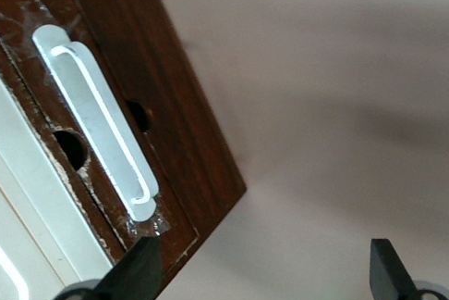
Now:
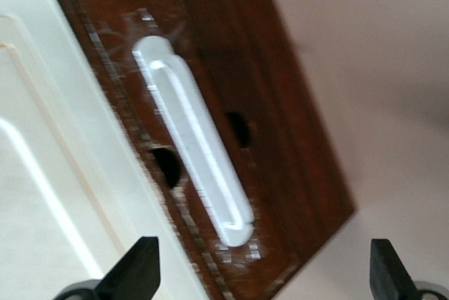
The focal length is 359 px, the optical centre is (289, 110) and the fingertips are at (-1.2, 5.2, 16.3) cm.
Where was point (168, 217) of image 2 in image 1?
[74, 195]
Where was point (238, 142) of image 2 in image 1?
[138, 126]
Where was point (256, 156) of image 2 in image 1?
[154, 139]
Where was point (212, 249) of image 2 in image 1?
[118, 225]
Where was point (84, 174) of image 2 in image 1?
out of view
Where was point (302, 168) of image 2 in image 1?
[197, 152]
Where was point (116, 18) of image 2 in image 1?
[10, 5]
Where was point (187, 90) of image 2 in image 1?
[92, 76]
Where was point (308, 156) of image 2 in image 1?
[201, 141]
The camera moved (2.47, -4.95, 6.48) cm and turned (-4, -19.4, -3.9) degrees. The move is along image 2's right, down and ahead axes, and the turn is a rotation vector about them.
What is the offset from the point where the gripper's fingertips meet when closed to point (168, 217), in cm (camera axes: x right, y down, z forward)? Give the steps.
In image 1: (74, 195)
Lens distortion: small
With the camera's turn undone = (74, 195) rotated by (4, 19.4, 3.9) degrees = (214, 151)
Disparity in y = 151 - 217 = -66 px
Pixels from centre = 151 - 110 = 41 px
Depth = (focal length * move down - pixels from centre * move ahead) / disparity = (359 * (-4.95) - 41 * 6.48) / (-66) = (-1777.05 - 265.68) / (-66) = -2042.73 / (-66) = 31.0 cm
Right of the camera = (x - centre x) * depth / focal length = (168 - 289) * 31.0 / 359 = -10.4 cm
Down from the camera = (y - centre y) * depth / focal length = (217 - 110) * 31.0 / 359 = 9.2 cm
From the fingertips = (right, down, depth) - fingertips = (-10.4, 9.2, 31.0) - (-1.2, 5.2, 16.3) = (-9.2, 4.0, 14.7) cm
Between the fingers? no
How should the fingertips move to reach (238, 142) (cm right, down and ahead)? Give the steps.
In image 1: (138, 126)
Lens distortion: small
With the camera's turn undone = (138, 126) rotated by (4, 19.4, 3.9) degrees = (268, 95)
Disparity in y = 95 - 142 = -47 px
Pixels from centre = 95 - 110 = -15 px
Depth = (focal length * move down - pixels from centre * move ahead) / disparity = (359 * (-4.95) - (-15) * 6.48) / (-47) = (-1777.05 - (-97.2)) / (-47) = -1679.85 / (-47) = 35.7 cm
Right of the camera = (x - centre x) * depth / focal length = (238 - 289) * 35.7 / 359 = -5.1 cm
Down from the camera = (y - centre y) * depth / focal length = (142 - 110) * 35.7 / 359 = 3.2 cm
From the fingertips = (right, down, depth) - fingertips = (-5.1, 3.2, 35.7) - (-1.2, 5.2, 16.3) = (-3.9, -2.0, 19.4) cm
Between the fingers? no
